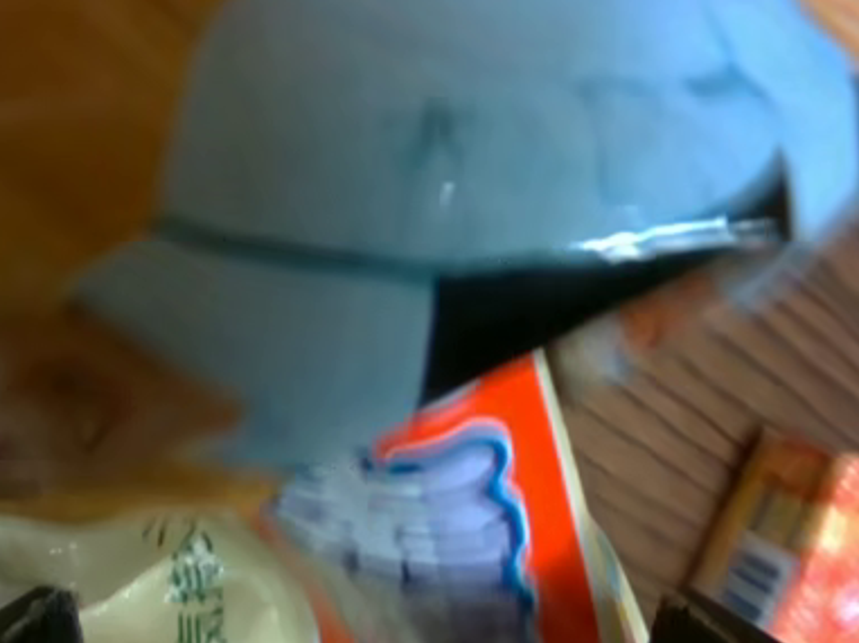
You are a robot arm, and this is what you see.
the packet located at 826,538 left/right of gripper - right
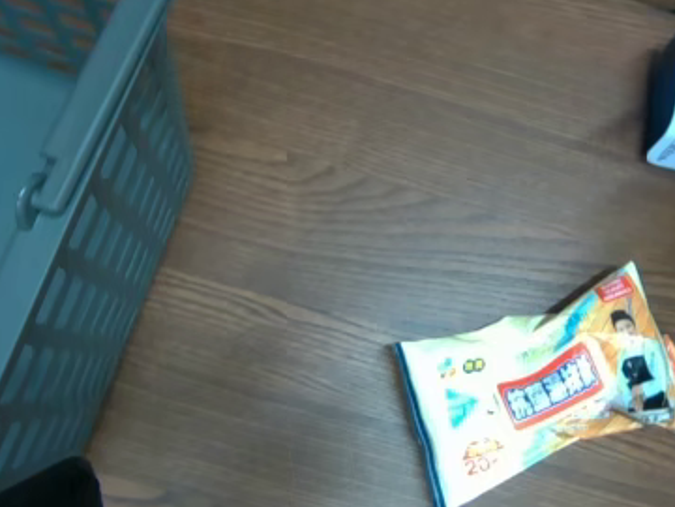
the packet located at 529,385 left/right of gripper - right
